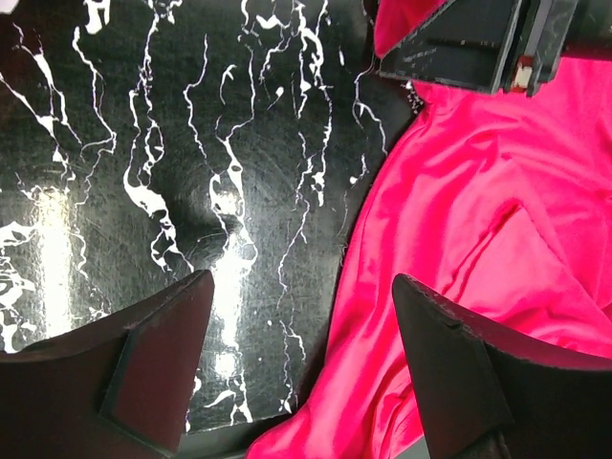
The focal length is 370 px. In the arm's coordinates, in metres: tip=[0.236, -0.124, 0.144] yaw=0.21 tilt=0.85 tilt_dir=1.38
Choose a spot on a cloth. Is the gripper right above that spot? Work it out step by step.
Cloth: at (488, 206)
Where the gripper would land: (228, 240)
Error right in the picture ≈ 0.252 m
Error up in the picture ≈ 0.026 m
Picture right, in the arm's axes = (cos(yaw), sin(yaw)) = (cos(0.21), sin(0.21)) = (0.978, 0.208)
Picture up, in the arm's axes = (-sin(yaw), cos(yaw)) = (-0.208, 0.978)
Move = error right * picture right + error up * picture up = 0.252 * (0.978, 0.208) + 0.026 * (-0.208, 0.978) = (0.241, 0.078) m
Target = tip + move = (0.236, -0.124) + (0.241, 0.078) = (0.477, -0.046) m
Length of the move = sqrt(0.241^2 + 0.078^2) = 0.253 m
Lined up (within 0.02 m)? 0.253 >= 0.02, so no
